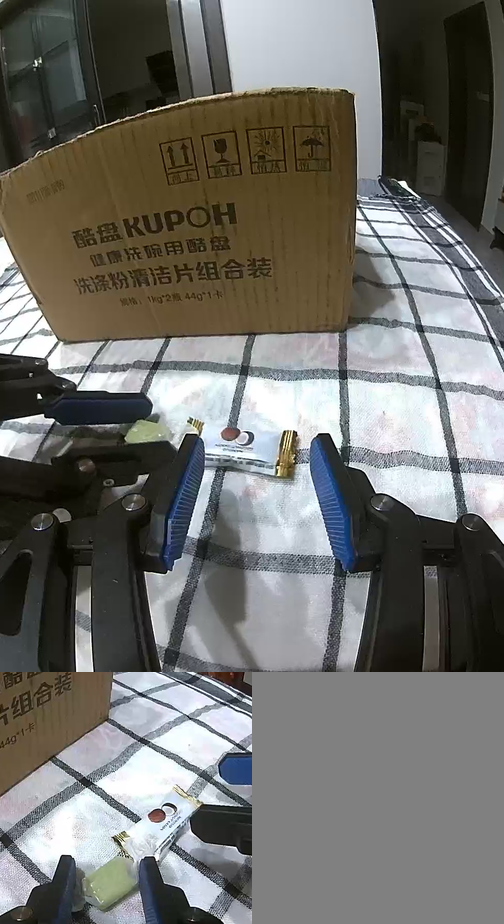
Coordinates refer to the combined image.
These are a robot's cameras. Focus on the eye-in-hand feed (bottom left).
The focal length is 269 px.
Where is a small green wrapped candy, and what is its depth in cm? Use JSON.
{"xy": [110, 886], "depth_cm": 11.6}
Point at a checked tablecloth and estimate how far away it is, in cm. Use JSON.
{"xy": [198, 727], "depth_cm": 21.4}
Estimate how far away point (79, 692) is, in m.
0.162
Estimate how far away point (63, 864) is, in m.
0.112
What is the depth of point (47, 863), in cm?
13.2
